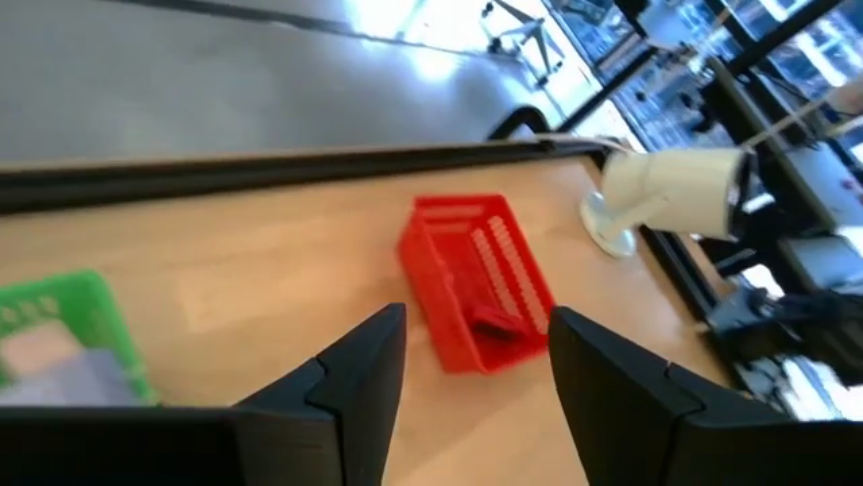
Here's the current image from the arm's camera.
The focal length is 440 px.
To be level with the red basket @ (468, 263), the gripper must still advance 30.6 centimeters.
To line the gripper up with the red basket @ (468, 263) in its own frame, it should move 2.1 centimeters right and 10.8 centimeters down.
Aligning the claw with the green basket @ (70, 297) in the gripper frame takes 18.5 centimeters left and 3.7 centimeters down.
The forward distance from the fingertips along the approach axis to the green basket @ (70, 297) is 8.8 centimeters.
